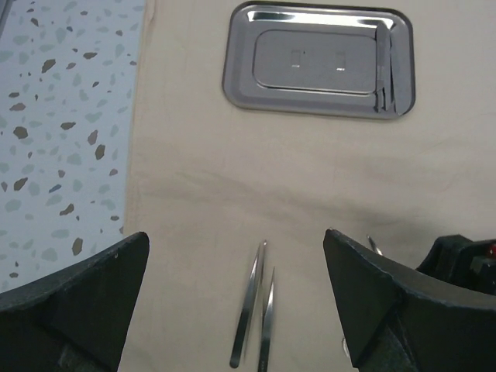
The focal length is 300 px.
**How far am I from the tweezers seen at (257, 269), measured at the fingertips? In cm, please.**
20.0 centimeters

